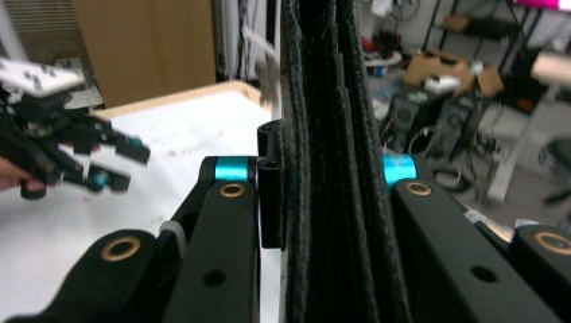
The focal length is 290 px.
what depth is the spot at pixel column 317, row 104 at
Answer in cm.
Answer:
approximately 8cm
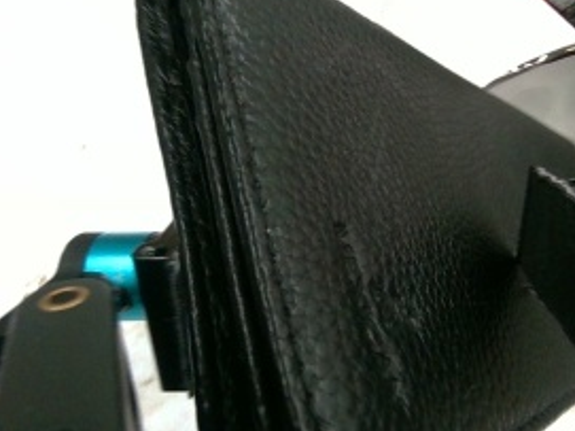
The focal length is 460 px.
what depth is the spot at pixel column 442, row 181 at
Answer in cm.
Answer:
approximately 11cm
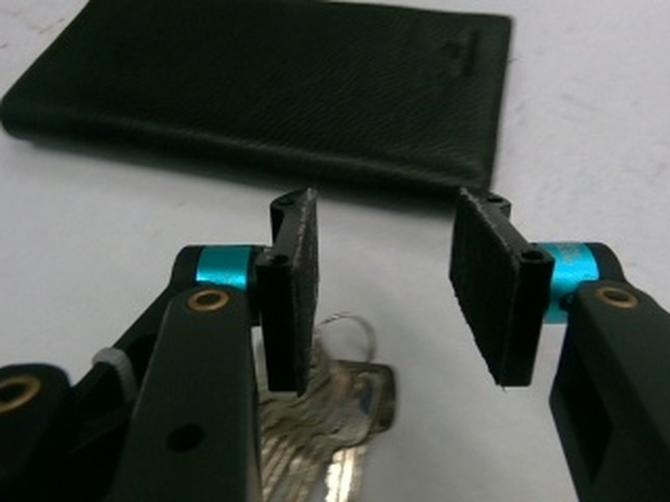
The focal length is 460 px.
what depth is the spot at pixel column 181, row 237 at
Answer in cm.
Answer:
approximately 16cm
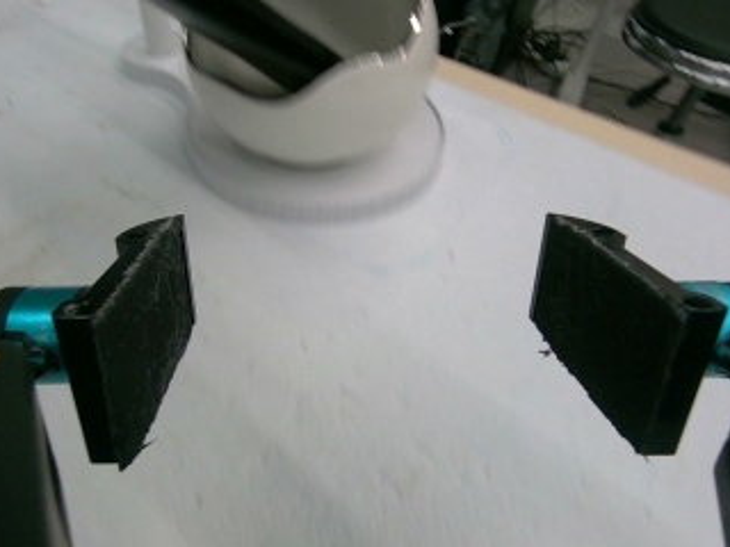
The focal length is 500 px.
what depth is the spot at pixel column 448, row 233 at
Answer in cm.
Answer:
approximately 29cm
